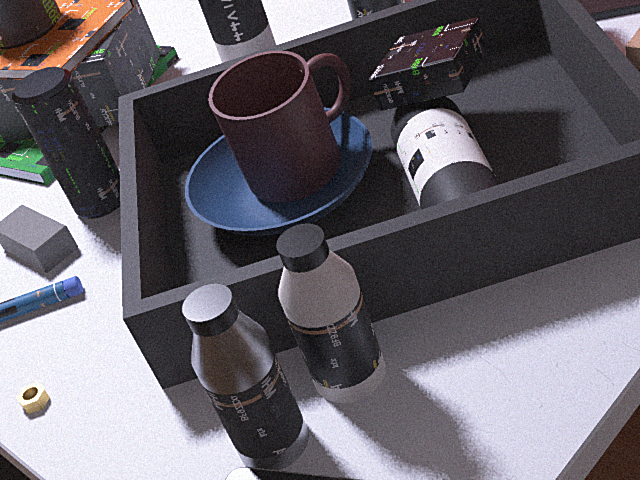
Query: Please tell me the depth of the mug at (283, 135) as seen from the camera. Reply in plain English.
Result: The image puts the mug at (283, 135) at a depth of 77.6 cm.
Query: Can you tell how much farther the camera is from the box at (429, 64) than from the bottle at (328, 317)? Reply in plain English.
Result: The depth of the box at (429, 64) exceeds that of the bottle at (328, 317) by 15.0 cm.
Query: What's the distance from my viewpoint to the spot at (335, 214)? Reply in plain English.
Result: Measured from the camera, the spot at (335, 214) is 81.3 cm away.
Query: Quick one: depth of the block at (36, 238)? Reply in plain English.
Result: Measured from the camera, the block at (36, 238) is 85.9 cm away.
